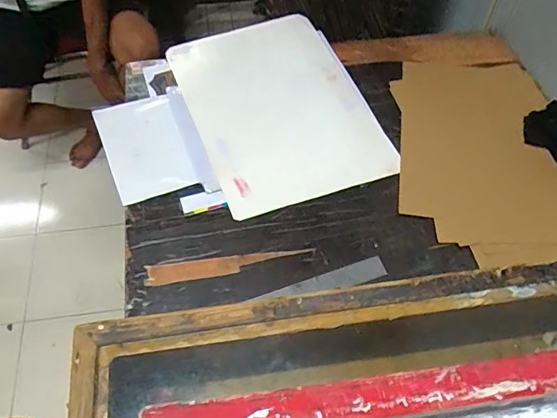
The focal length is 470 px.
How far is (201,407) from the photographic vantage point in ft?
1.049

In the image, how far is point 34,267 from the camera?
153.4 centimetres

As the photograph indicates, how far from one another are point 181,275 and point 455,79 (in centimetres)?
57.1

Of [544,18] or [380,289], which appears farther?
[544,18]

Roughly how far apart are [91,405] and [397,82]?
0.685 m

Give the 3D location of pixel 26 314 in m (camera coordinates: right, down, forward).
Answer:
(-0.773, 0.325, 1.408)

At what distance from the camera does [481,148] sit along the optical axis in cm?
76.1

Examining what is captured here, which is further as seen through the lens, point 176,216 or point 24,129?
point 24,129

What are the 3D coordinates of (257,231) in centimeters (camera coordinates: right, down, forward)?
(-2.9, 3.2, 66.1)

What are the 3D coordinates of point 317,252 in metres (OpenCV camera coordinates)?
(0.054, 0.061, 0.649)

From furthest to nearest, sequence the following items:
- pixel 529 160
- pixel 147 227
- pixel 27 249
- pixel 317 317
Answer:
pixel 27 249 > pixel 529 160 > pixel 147 227 > pixel 317 317

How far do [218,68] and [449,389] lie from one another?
690 millimetres

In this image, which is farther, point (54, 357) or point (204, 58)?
point (54, 357)

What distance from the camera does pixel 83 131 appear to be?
1630mm

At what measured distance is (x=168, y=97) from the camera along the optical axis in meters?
0.785

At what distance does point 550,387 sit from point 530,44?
2.235 ft

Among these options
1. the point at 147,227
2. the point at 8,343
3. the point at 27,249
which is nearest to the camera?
the point at 147,227

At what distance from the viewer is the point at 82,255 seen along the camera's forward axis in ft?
4.950

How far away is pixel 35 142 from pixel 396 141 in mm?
1437

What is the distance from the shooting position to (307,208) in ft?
2.237

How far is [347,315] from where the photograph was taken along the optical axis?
44.2 centimetres

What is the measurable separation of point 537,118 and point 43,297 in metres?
1.407

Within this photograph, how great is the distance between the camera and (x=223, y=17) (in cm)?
211.7
